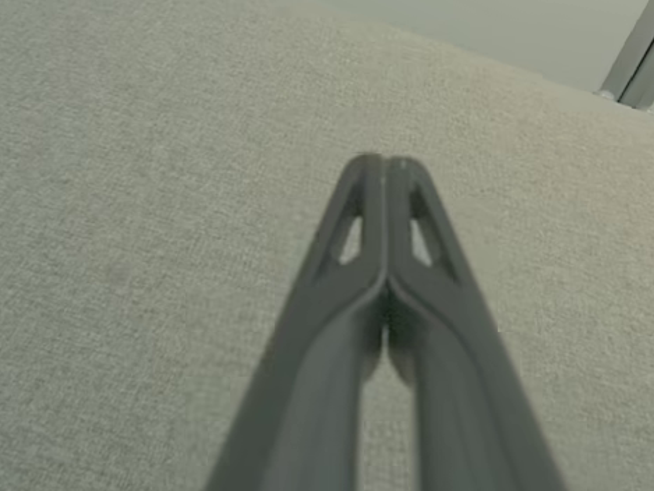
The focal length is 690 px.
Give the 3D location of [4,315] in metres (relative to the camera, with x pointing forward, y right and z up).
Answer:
(0.237, -0.107, -0.023)

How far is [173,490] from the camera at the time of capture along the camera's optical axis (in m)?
0.217

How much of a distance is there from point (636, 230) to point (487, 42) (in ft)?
1.833

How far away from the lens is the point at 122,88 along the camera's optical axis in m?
0.341

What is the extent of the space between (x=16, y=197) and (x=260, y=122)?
123 mm

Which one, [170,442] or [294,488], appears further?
[170,442]

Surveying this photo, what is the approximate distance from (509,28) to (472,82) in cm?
44.4

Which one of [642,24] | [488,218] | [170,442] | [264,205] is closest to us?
[170,442]

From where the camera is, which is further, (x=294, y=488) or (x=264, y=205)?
(x=264, y=205)

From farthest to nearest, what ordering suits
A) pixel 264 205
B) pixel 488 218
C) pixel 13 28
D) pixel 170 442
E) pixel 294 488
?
pixel 13 28 → pixel 488 218 → pixel 264 205 → pixel 170 442 → pixel 294 488

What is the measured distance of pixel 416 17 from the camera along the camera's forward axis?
848 mm

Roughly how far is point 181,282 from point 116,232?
1.38 inches

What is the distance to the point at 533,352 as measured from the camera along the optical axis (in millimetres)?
282

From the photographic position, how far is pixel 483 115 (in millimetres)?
417

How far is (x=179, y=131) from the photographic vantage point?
324 millimetres

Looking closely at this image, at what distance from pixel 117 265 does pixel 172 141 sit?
3.14 inches

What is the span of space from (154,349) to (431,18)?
0.713 meters

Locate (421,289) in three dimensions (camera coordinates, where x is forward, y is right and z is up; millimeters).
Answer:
(81, 11, -5)

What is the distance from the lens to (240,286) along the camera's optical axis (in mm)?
268

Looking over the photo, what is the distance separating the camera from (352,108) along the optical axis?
0.379m

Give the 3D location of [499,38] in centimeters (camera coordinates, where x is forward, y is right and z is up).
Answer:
(85.3, 22.5, 26.8)

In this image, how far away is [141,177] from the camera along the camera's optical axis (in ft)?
0.970
